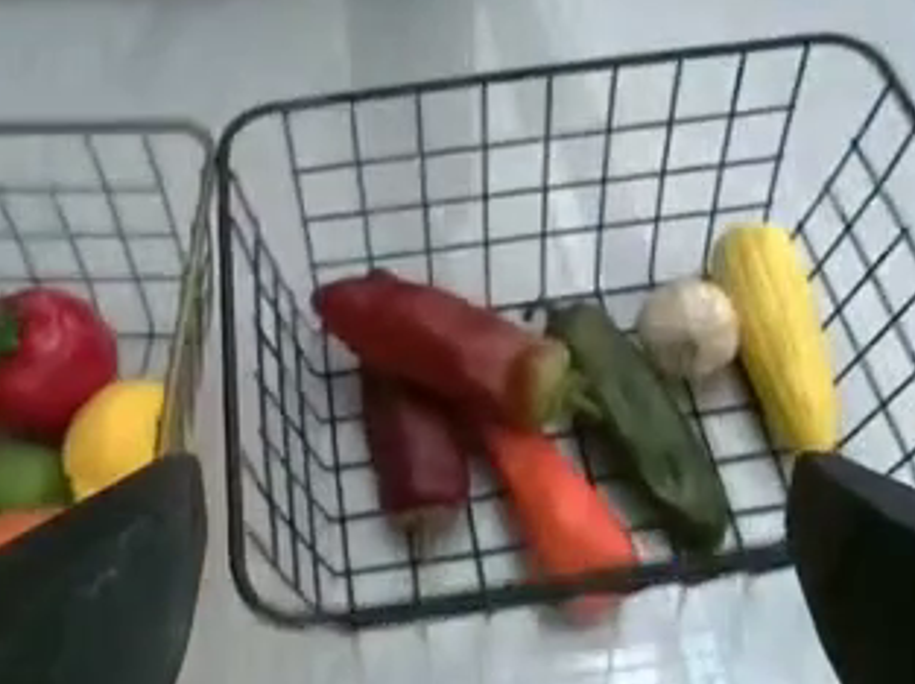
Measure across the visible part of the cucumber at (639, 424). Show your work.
True span ≈ 3.2 cm
Opposite edges: (614, 443), (673, 400)
Span in the image = sqrt((673 - 614)^2 + (443 - 400)^2) = 73 px
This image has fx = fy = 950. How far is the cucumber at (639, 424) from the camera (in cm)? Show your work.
Depth = focal length * true span / span in the image = 950 * 3.2 / 73 = 41.6 cm
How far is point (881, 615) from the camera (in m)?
0.089
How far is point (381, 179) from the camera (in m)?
0.540
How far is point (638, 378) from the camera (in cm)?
42.1
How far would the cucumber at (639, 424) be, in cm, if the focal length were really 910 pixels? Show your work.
Depth = focal length * true span / span in the image = 910 * 3.2 / 73 = 39.9 cm
